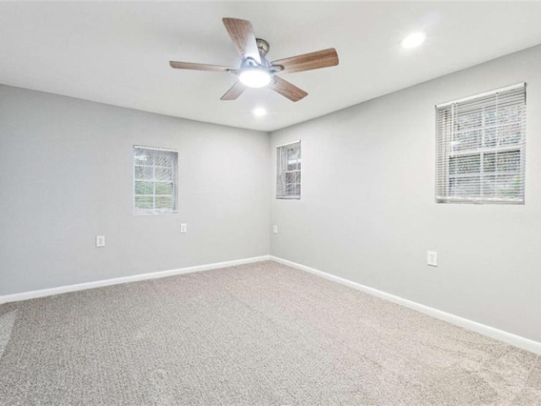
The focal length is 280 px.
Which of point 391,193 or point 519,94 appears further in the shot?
point 391,193

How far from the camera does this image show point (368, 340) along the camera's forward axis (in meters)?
2.28

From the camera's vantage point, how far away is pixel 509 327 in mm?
2282

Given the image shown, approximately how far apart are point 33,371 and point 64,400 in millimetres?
459

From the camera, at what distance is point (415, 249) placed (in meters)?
2.93

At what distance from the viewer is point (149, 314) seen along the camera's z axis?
274 cm

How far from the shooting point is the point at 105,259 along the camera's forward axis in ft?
11.7

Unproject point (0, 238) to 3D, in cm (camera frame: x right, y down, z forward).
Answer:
(-283, 37, 295)

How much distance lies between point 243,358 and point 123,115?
3.25 m

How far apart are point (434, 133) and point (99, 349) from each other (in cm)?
341

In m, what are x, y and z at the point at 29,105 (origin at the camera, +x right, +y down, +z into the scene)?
(-2.63, -1.06, 3.06)

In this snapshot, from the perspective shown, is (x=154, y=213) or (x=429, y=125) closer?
(x=429, y=125)

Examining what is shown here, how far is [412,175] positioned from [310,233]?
1.72 m

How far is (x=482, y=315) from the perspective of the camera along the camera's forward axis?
243 cm

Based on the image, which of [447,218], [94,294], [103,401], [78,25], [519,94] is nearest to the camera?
[103,401]

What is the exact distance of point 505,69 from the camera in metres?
2.30

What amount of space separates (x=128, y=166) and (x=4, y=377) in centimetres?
251

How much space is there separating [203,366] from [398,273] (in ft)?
7.23

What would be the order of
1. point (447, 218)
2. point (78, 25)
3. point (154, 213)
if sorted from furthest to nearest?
point (154, 213)
point (447, 218)
point (78, 25)

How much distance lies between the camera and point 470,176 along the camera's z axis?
2.55 m

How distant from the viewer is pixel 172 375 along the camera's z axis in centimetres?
181

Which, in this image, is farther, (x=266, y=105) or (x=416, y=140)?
(x=266, y=105)

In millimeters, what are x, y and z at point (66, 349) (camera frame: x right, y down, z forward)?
(-1514, 1083, 2088)
